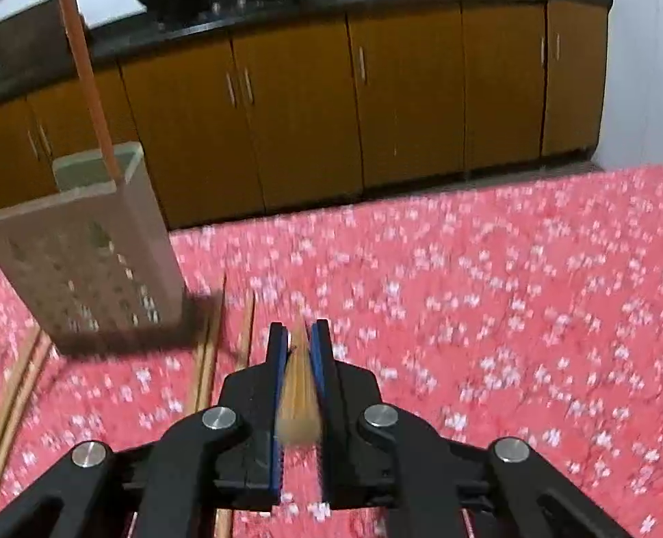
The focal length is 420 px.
the spot at 28,169 z-depth:
1.235 meters
the spot at 540,203 / the perforated utensil holder at 88,256 distance:
0.427 meters
lens-to-perforated utensil holder at 88,256 distance:
0.245 meters
the spot at 255,320 distance from lens:
0.324 meters
nearer item, the spot at 267,10 vs the spot at 640,206:
the spot at 640,206
farther from viewpoint the spot at 370,312 vs the spot at 540,203:
the spot at 540,203
distance between the spot at 255,320 and the spot at 370,312:
0.089 meters
